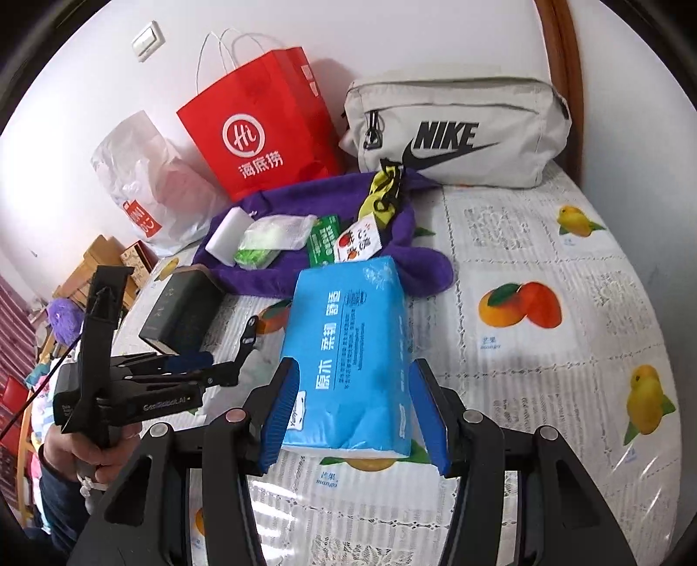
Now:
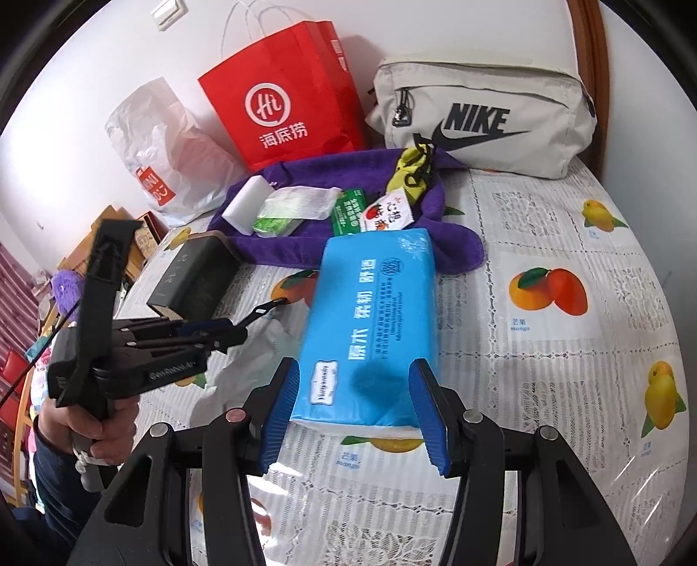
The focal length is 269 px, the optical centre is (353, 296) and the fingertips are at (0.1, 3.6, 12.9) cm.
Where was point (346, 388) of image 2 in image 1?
[313, 415]
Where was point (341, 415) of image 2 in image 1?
[311, 440]
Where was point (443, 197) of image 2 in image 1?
[412, 220]
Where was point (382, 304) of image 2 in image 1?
[346, 335]
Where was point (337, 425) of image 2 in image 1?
[309, 448]
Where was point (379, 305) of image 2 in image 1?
[342, 336]
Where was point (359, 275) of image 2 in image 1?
[325, 308]
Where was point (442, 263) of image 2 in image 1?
[411, 287]
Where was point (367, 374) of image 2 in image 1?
[332, 402]
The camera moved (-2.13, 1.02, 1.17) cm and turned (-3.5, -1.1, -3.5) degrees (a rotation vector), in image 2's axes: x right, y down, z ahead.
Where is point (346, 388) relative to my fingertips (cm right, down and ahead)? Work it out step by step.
Match in image 1: (313, 415)
Lens distortion: too large to triangulate
Estimated depth ≈ 14.6 cm
Right of the camera ≈ -0.4 cm
Down from the camera ≈ 5.2 cm
From the fingertips = (right, down, depth) - fingertips = (-0.4, 5.2, 14.6) - (0.1, 3.6, 12.9) = (-0.5, 1.6, 1.7) cm
If I closed now, would that point be between the fingertips? no
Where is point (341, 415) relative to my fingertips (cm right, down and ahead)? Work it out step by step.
Match in image 1: (311, 440)
Lens distortion: too large to triangulate
Estimated depth ≈ 13.9 cm
Right of the camera ≈ -0.7 cm
Down from the camera ≈ 6.6 cm
From the fingertips = (right, down, depth) - fingertips = (-0.7, 6.6, 13.9) - (0.1, 3.6, 12.9) = (-0.8, 3.0, 1.0) cm
If I closed now, would that point be between the fingertips? no
